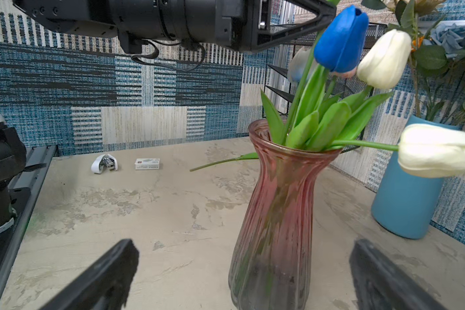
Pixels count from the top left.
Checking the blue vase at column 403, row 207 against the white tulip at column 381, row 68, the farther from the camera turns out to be the blue vase.
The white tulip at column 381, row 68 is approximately 0.030 meters in width.
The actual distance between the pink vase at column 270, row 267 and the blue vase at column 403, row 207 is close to 0.325 meters.
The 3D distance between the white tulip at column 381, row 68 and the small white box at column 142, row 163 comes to 0.545 meters.
